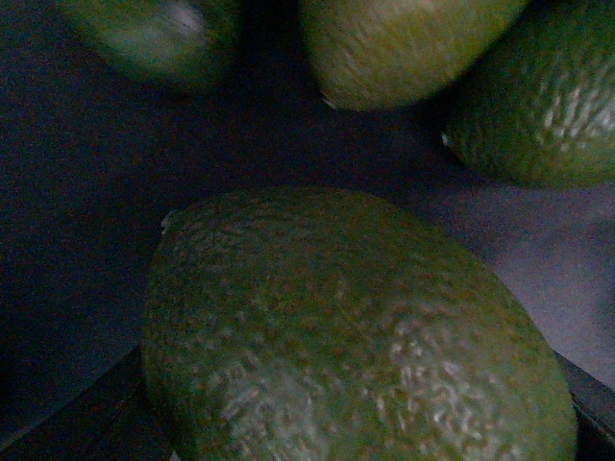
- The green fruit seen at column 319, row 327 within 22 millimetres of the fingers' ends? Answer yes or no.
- No.
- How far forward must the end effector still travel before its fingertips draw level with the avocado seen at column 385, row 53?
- ~39 millimetres.
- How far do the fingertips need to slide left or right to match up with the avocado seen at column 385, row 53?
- Right 13 millimetres.
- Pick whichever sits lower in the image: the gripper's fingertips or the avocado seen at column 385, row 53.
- The gripper's fingertips.
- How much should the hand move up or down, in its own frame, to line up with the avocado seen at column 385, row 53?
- Up 61 millimetres.
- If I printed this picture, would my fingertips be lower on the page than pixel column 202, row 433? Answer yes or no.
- No.
